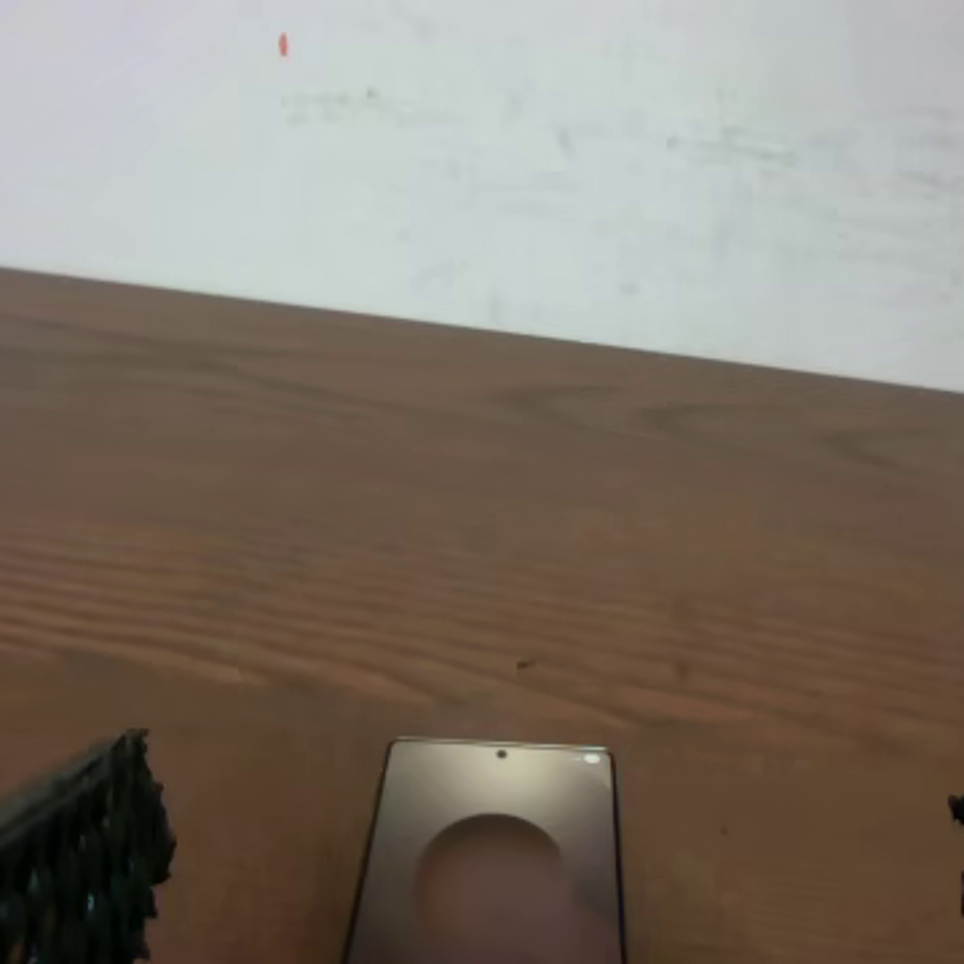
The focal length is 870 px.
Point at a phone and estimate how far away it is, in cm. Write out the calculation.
Position in the image: (488, 887)
Opposite edges: (365, 851), (617, 851)
Span in the image = 617 - 365 = 252 px
Actual span: about 7.8 cm
Distance from the camera = focal length * actual span / span in the image = 870 * 7.8 / 252 = 26.9 cm
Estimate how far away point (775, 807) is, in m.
0.299
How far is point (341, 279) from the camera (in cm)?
60.2
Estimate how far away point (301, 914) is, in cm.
24.6
